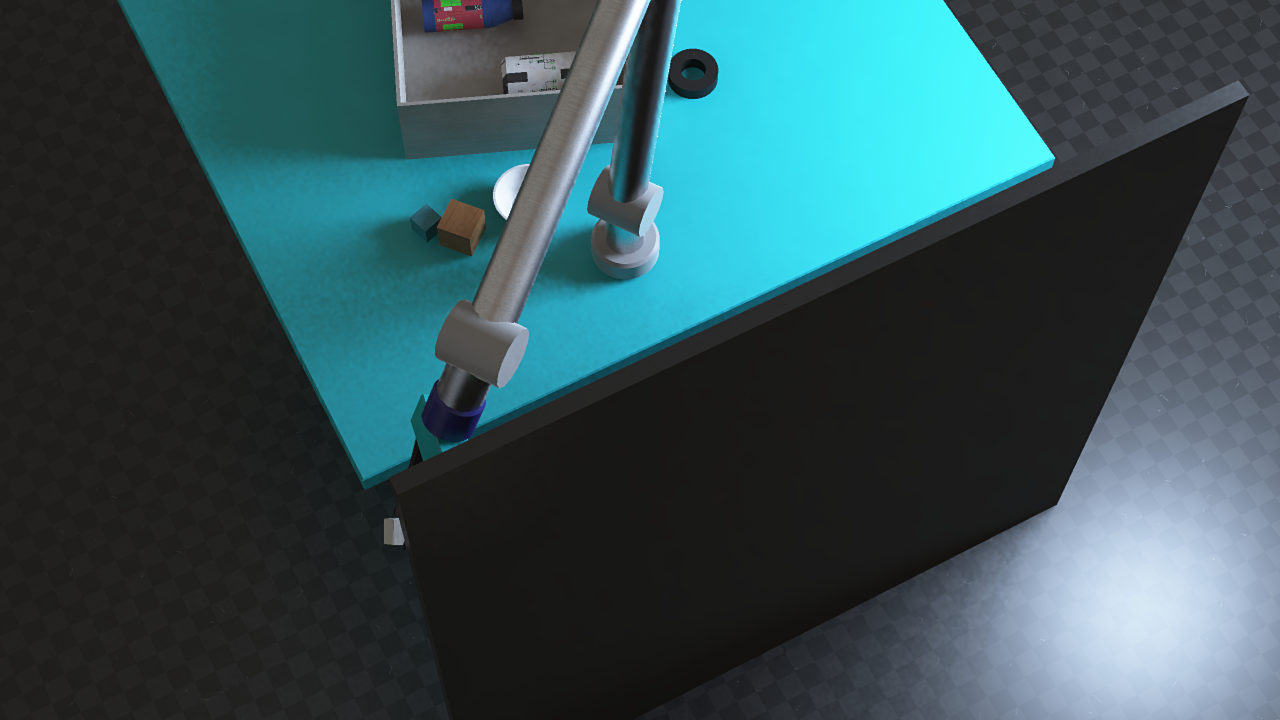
### Could you figure out which of the bottle seen at <468, 14> and the point at <1203, 295> is farther away? Return JSON.
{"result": "point at <1203, 295>"}

### Distance from camera: which is greater, the point at <507, 305> or the point at <460, 138>? Return JSON.
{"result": "point at <460, 138>"}

### which one is more distant the point at <458, 578> or the point at <405, 60>
Return JSON.
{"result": "point at <405, 60>"}

### distance camera the block seen at <425, 222>
I need it in meters. No need to be exact. Return JSON.
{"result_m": 2.6}

